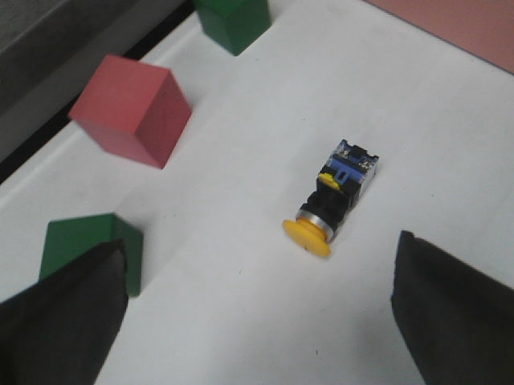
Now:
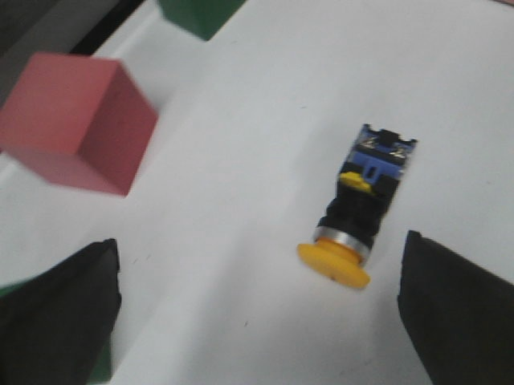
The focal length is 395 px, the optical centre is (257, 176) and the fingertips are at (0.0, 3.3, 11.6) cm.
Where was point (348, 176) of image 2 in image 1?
[324, 176]
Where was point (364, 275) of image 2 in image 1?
[327, 249]
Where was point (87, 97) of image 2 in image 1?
[144, 94]
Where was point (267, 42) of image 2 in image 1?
[283, 63]
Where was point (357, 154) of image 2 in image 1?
[334, 161]
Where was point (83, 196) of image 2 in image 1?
[129, 164]
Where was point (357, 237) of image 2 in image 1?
[325, 220]
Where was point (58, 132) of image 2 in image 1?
[121, 117]
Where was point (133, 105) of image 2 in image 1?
[175, 102]
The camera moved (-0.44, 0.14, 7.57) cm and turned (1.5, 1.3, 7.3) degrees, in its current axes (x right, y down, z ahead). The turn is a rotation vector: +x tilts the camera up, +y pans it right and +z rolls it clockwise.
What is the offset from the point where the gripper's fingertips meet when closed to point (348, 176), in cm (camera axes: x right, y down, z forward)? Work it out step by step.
Match in image 1: (324, 176)
Lens distortion: small
With the camera's turn undone = (324, 176) rotated by (-1.5, -1.3, -7.3) degrees = (315, 178)
Shift in x = 315 - 348 = -33 px
Pixels from centre = 315 - 257 = 58 px
Depth = (focal length * move right - pixels from centre * move ahead) / shift = (395 * (-0.44) - 58 * 7.57) / (-33) = (-173.8 - 439.06) / (-33) = -612.86 / (-33) = 18.6 cm
Right of the camera = (x - centre x) * depth / focal length = (348 - 257) * 18.6 / 395 = 4.3 cm
Down from the camera = (y - centre y) * depth / focal length = (176 - 176) * 18.6 / 395 = 0.0 cm
From the fingertips = (right, down, depth) - fingertips = (4.3, 0.0, 18.6) - (0.0, 3.3, 11.6) = (4.3, -3.3, 7.0) cm
Is that point where the fingertips would close? no
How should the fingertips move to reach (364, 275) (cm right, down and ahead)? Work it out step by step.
Match in image 1: (327, 249)
Lens distortion: small
With the camera's turn undone = (327, 249) rotated by (-1.5, -1.3, -7.3) degrees = (327, 250)
Shift in x = 327 - 364 = -37 px
Pixels from centre = 327 - 257 = 70 px
Depth = (focal length * move right - pixels from centre * move ahead) / shift = (395 * (-0.44) - 70 * 7.57) / (-37) = (-173.8 - 529.9) / (-37) = -703.7 / (-37) = 19.0 cm
Right of the camera = (x - centre x) * depth / focal length = (364 - 257) * 19.0 / 395 = 5.1 cm
Down from the camera = (y - centre y) * depth / focal length = (275 - 176) * 19.0 / 395 = 4.8 cm
From the fingertips = (right, down, depth) - fingertips = (5.1, 4.8, 19.0) - (0.0, 3.3, 11.6) = (5.1, 1.5, 7.4) cm
Is that point where the fingertips would close? no
